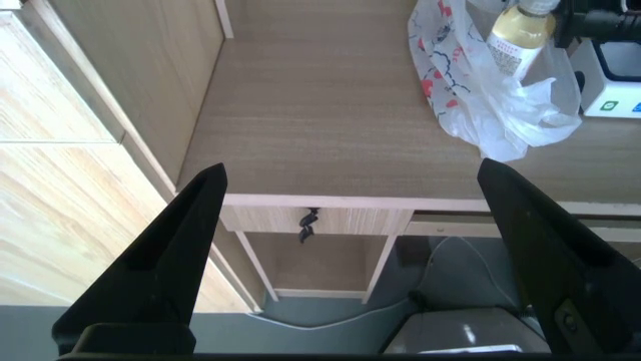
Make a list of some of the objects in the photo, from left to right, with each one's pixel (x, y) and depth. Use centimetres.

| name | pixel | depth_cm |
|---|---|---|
| wooden cabinet | [101, 100] | 29.5 |
| white plastic bag | [473, 101] | 42.9 |
| clear bottle | [518, 35] | 38.7 |
| white box | [612, 87] | 46.0 |

